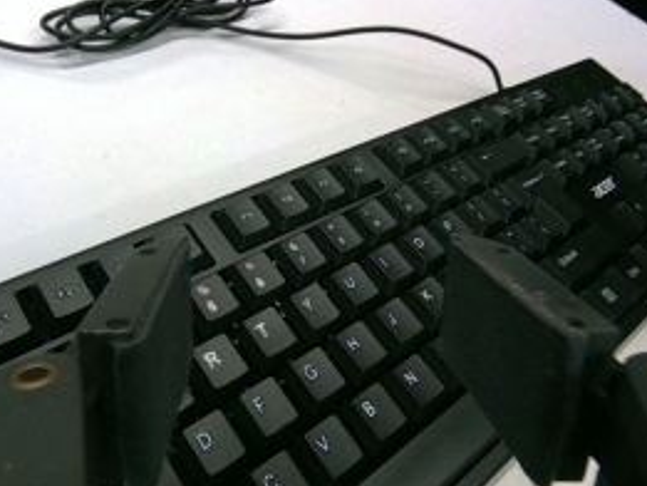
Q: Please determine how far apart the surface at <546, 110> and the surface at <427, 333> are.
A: 7.0 in.
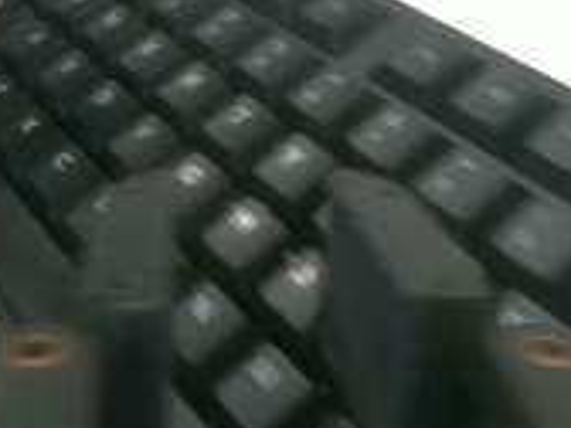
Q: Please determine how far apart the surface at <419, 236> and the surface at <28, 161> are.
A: 4.7 in.
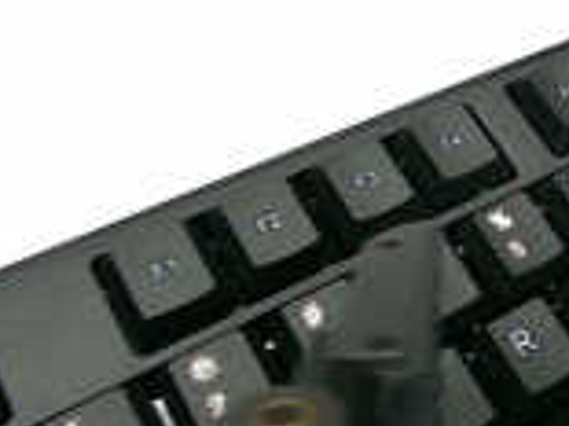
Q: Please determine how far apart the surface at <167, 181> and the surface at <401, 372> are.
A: 4.2 in.
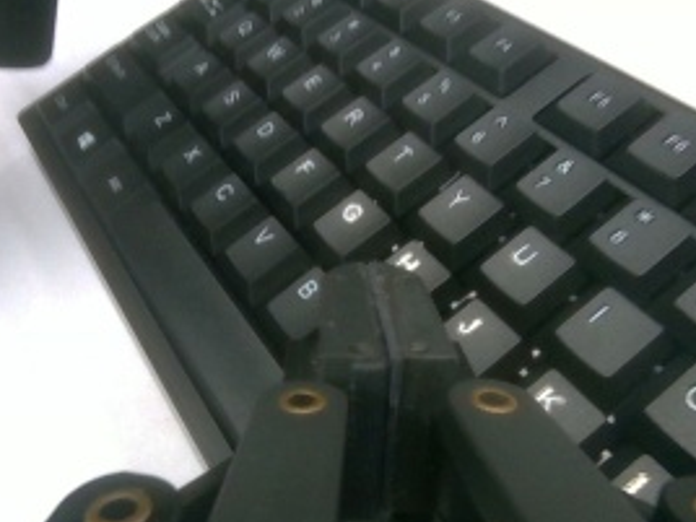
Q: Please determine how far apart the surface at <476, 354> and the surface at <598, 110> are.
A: 2.5 in.
